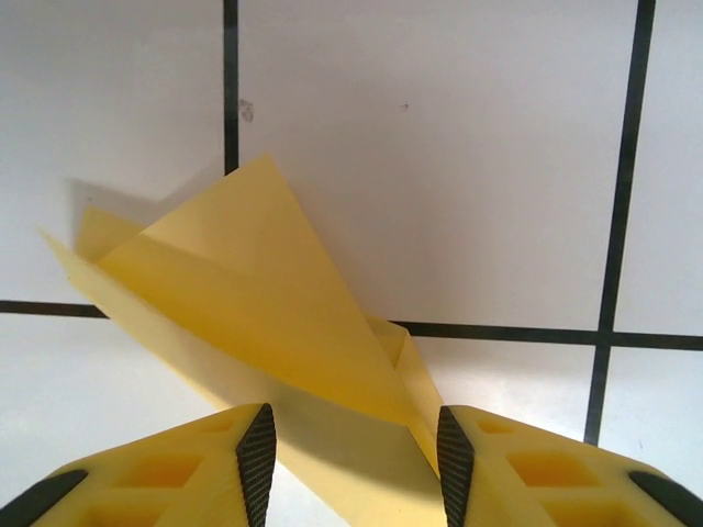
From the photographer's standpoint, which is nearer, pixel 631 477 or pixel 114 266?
pixel 631 477

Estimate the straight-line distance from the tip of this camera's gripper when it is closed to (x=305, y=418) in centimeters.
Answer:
2.6

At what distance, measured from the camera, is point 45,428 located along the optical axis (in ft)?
0.43

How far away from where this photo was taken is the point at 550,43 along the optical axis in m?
0.10

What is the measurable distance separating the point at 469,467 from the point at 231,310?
7.0 cm

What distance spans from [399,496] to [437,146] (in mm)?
92

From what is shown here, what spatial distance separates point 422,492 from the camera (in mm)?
113

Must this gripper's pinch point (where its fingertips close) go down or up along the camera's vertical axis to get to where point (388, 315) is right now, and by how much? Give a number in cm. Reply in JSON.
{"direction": "up", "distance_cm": 2.1}

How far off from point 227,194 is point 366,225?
3.7 cm

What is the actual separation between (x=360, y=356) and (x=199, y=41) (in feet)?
0.30

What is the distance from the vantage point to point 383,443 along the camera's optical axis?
113 mm

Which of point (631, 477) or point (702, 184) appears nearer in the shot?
point (631, 477)

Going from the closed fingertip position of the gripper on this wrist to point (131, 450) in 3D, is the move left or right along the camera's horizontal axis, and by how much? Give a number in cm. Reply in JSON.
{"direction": "left", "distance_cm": 3.7}

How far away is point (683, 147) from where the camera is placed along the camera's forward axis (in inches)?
4.12

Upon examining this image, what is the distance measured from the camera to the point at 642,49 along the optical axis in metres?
0.10

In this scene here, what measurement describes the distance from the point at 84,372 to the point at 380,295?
91 millimetres

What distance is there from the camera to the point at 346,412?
0.372 feet

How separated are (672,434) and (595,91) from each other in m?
0.09

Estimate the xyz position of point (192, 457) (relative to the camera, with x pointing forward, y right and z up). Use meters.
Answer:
(0.071, -0.026, -0.031)

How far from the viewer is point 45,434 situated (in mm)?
132

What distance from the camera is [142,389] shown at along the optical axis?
12.7 cm

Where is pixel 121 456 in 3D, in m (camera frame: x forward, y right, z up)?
(0.069, -0.036, -0.030)

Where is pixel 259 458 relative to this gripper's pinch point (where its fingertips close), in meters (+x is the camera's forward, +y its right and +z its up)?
(-0.009, -0.019, -0.004)

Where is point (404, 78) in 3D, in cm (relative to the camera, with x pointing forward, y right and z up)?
(10.7, 1.4, 4.7)
